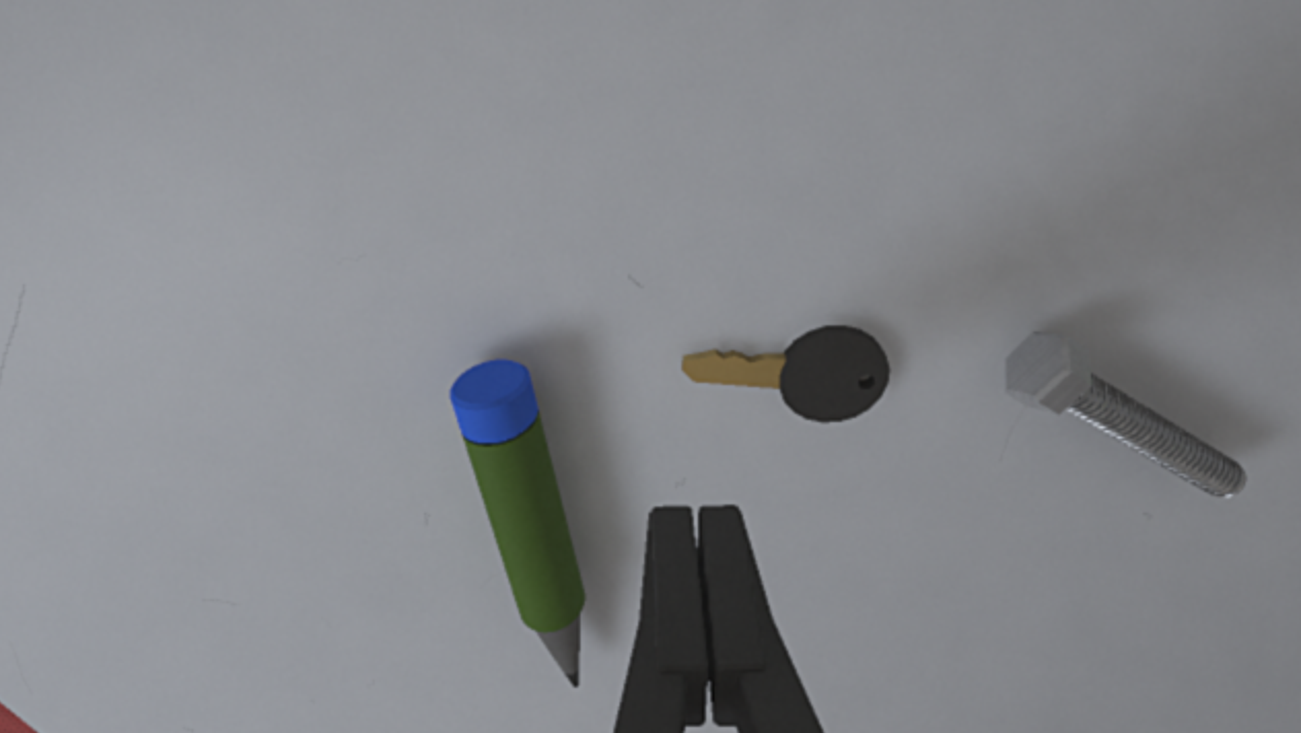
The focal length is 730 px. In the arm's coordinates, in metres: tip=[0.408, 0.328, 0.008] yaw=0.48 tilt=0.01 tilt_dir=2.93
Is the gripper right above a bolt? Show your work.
Bolt: pixel (1067, 384)
Where the gripper would land: (681, 389)
Offset right in the image ≈ 0.078 m
Offset up in the image ≈ 0.012 m
Image right, in the arm's axes = (cos(yaw), sin(yaw)) = (cos(0.48), sin(0.48)) = (0.887, 0.462)
Image up, in the arm's axes = (-sin(yaw), cos(yaw)) = (-0.462, 0.887)
Move = offset right × image right + offset up × image up = 0.078 × (0.887, 0.462) + 0.012 × (-0.462, 0.887) = (0.064, 0.047) m
New position = tip + move = (0.408, 0.328) + (0.064, 0.047) = (0.472, 0.375) m
Length of the move = √(0.064² + 0.047²) = 0.079 m
Lined up (within 0.02 m)? 0.079 ≥ 0.02, so no
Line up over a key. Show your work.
Key: pixel (805, 371)
Where the gripper would land: (681, 389)
Offset right in the image ≈ 0.027 m
Offset up in the image ≈ 0.007 m
Image right, in the arm's axes = (cos(yaw), sin(yaw)) = (cos(0.48), sin(0.48)) = (0.887, 0.462)
Image up, in the arm's axes = (-sin(yaw), cos(yaw)) = (-0.462, 0.887)
Move = offset right × image right + offset up × image up = 0.027 × (0.887, 0.462) + 0.007 × (-0.462, 0.887) = (0.021, 0.019) m
New position = tip + move = (0.408, 0.328) + (0.021, 0.019) = (0.429, 0.347) m
Length of the move = √(0.021² + 0.019²) = 0.028 m
Lined up already (within 0.02 m)? 0.028 ≥ 0.02, so no
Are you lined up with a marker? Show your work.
Marker: pixel (523, 503)
Where the gripper would land: (681, 389)
Offset right in the image ≈ -0.036 m
Offset up in the image ≈ -0.019 m
Image right, in the arm's axes = (cos(yaw), sin(yaw)) = (cos(0.48), sin(0.48)) = (0.887, 0.462)
Image up, in the arm's axes = (-sin(yaw), cos(yaw)) = (-0.462, 0.887)
Move = offset right × image right + offset up × image up = -0.036 × (0.887, 0.462) + (-0.019) × (-0.462, 0.887) = (-0.023, -0.033) m
New position = tip + move = (0.408, 0.328) + (-0.023, -0.033) = (0.385, 0.295) m
Length of the move = √((-0.023)² + (-0.033)²) = 0.040 m
Lined up (within 0.02 m)? 0.040 ≥ 0.02, so no
